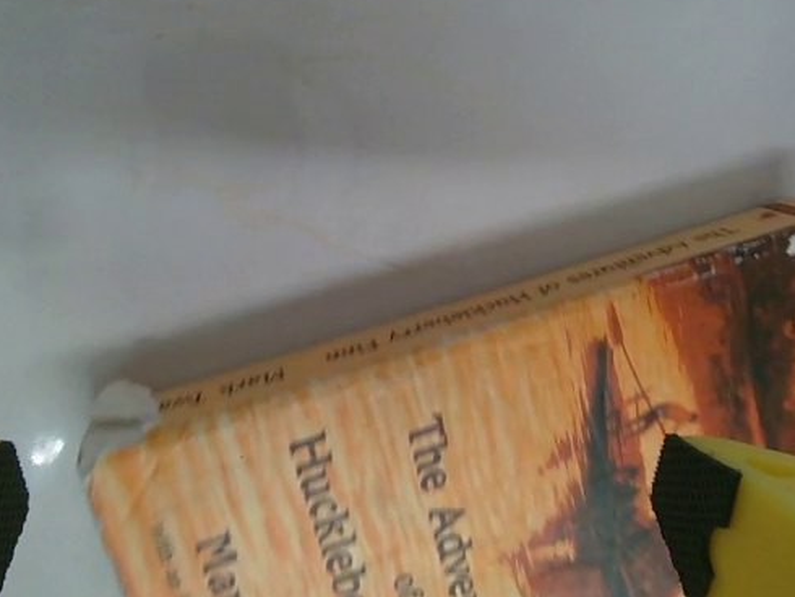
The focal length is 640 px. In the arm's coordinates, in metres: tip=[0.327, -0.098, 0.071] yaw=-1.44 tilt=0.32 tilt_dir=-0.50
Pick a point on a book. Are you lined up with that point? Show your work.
Book: pixel (490, 414)
Where the gripper would land: (303, 374)
Offset right in the image ~ 0.039 m
Offset up in the image ~ -0.011 m
Image right, in the arm's axes = (cos(yaw), sin(yaw)) = (cos(-1.44), sin(-1.44)) = (0.130, -0.991)
Image up, in the arm's axes = (-sin(yaw), cos(yaw)) = (0.991, 0.130)
Move = offset right * image right + offset up * image up = 0.039 * (0.130, -0.991) + (-0.011) * (0.991, 0.130) = (-0.006, -0.040) m
Target = tip + move = (0.327, -0.098) + (-0.006, -0.040) = (0.321, -0.138) m
Length of the move = sqrt((-0.006)**2 + (-0.040)**2) = 0.040 m
Lined up (within 0.02 m)? 0.040 >= 0.02, so no
